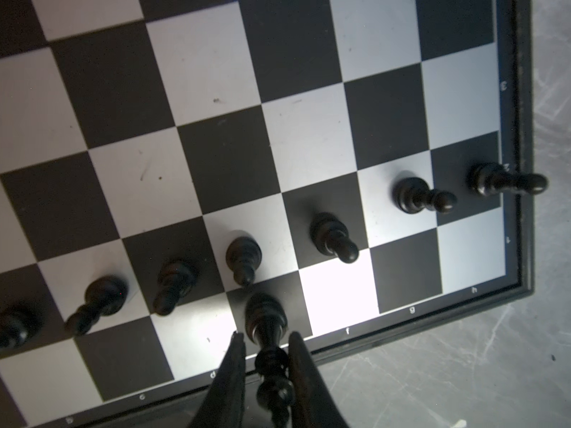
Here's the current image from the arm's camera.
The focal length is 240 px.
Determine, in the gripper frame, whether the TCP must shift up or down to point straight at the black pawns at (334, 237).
It's up.

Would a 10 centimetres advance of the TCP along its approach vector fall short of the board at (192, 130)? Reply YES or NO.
NO

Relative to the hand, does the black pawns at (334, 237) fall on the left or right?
Easy: right.

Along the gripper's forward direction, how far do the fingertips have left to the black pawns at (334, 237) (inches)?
I'd say 0.9 inches.

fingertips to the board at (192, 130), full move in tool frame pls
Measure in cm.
You'd move 2.9 centimetres to the left, 7.1 centimetres up and 4.1 centimetres forward.

